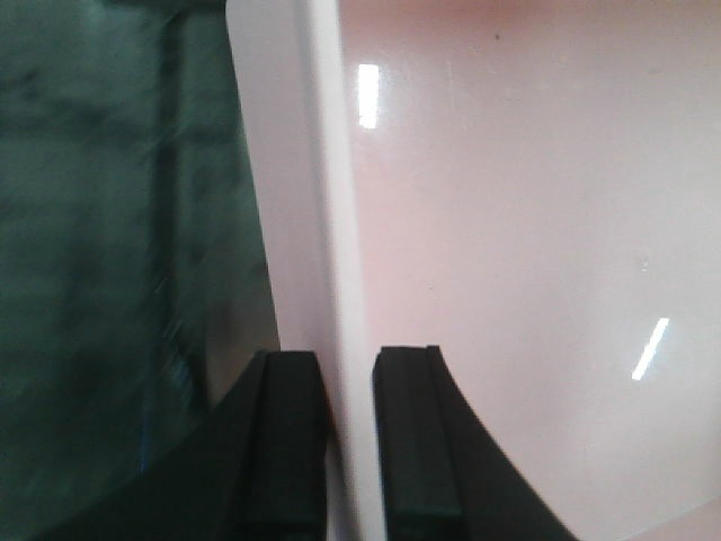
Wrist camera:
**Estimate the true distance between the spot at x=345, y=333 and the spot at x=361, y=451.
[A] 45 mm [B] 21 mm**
B

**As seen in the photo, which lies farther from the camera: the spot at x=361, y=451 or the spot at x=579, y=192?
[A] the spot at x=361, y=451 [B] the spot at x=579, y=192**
B

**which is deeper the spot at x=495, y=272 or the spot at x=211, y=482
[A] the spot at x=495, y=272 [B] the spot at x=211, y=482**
A

